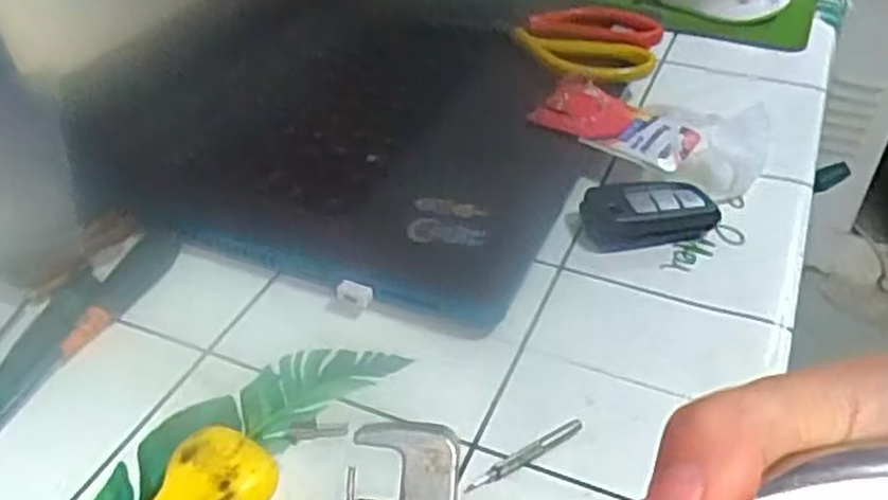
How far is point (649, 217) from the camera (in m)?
0.40
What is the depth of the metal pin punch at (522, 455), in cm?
30.2
